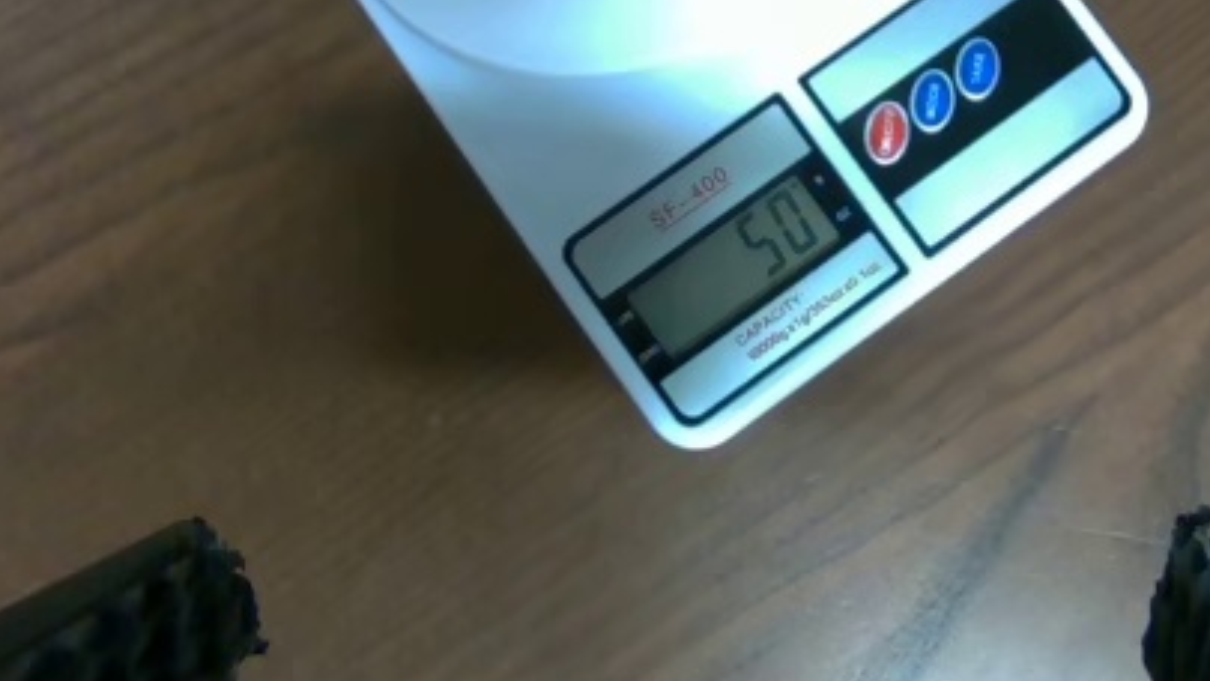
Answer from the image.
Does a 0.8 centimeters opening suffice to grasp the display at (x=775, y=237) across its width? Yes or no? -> no
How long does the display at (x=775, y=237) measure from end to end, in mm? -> 51 millimeters
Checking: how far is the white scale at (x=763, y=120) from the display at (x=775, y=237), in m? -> 0.029 meters
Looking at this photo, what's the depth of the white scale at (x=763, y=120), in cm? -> 24.3 centimeters
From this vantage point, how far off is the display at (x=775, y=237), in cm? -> 24.1 centimeters
